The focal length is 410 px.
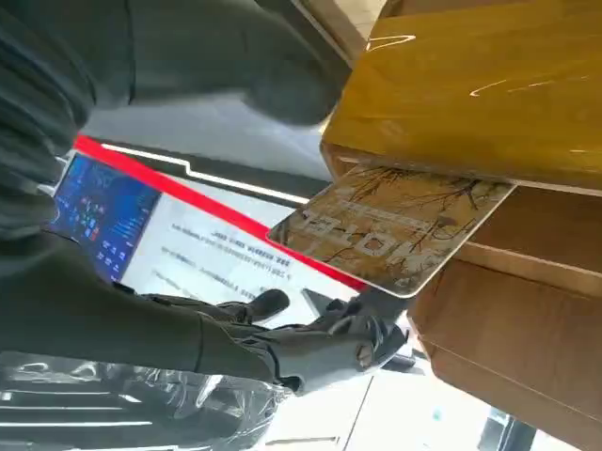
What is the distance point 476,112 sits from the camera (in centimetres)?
11.3

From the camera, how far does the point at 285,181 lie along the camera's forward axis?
3.68 metres

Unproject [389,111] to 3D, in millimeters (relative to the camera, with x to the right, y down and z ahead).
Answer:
(30, -38, 134)

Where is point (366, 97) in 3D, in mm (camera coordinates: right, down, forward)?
(23, -46, 143)

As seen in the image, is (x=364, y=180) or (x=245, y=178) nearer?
(x=364, y=180)

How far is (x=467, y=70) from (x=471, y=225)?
2.09 inches

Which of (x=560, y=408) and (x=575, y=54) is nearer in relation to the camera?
(x=575, y=54)

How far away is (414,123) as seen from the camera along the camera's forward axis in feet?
0.41

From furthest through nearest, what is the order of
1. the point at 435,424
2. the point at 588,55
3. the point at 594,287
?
the point at 435,424 → the point at 594,287 → the point at 588,55

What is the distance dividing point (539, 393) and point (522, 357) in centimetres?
1.7

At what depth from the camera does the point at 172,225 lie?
4.34m

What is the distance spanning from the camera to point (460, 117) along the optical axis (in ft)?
0.38

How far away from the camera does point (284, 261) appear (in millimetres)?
3384

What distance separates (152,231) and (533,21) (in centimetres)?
469.7

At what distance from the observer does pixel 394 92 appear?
0.444ft

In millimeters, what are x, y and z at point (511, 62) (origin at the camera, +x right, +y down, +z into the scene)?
(59, -46, 110)

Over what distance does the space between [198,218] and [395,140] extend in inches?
162.94

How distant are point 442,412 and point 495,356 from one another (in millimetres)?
3390

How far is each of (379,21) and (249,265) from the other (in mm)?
3489

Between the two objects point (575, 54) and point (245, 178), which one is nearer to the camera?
point (575, 54)

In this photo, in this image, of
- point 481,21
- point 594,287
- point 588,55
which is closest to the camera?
point 588,55

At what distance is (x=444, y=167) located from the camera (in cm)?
11.5

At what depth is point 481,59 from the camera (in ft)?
0.38
